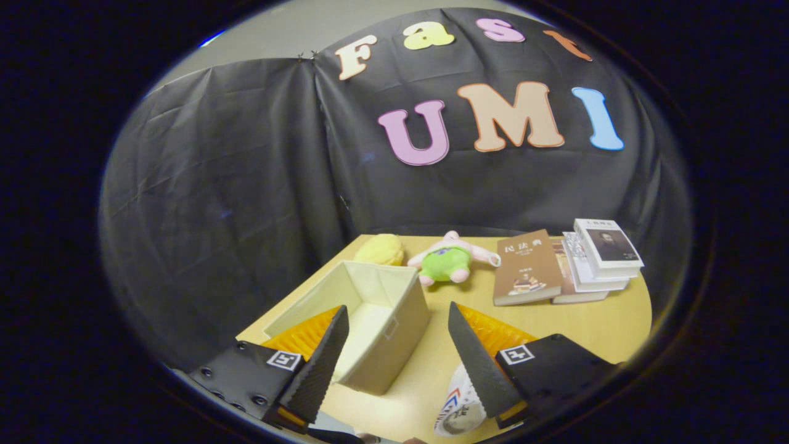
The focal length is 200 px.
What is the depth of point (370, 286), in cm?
43.4
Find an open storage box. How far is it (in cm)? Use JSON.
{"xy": [370, 320], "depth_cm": 43.8}
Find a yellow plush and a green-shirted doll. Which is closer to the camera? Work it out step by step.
Yellow plush: pixel (379, 250), depth ≈ 62.3 cm
Green-shirted doll: pixel (453, 259), depth ≈ 47.1 cm
Depths: 47.1 < 62.3
Answer: green-shirted doll
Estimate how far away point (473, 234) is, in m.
0.874
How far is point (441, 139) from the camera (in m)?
0.733
